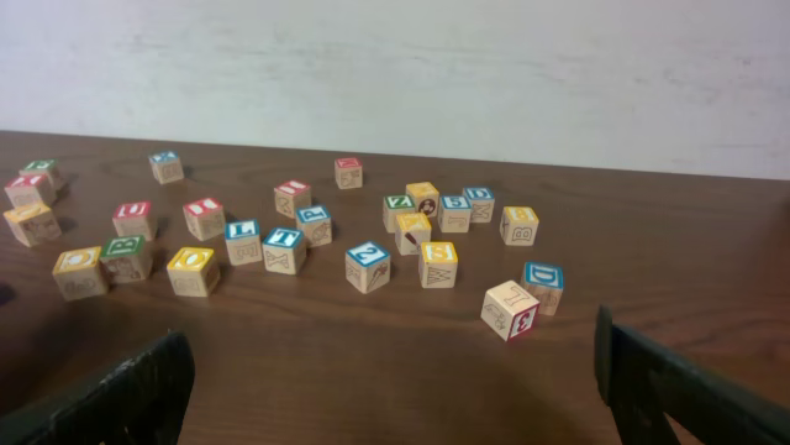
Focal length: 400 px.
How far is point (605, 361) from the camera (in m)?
0.09
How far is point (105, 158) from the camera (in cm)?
57.4
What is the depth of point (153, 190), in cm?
49.5
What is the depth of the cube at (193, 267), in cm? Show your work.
Physical span ≈ 4.1 cm
Endpoints: (193, 247), (193, 296)
Apparent span = 296 − 247 = 49 px
Depth = focal length × physical span / apparent span = 400 × 4.1 / 49 = 33.5 cm
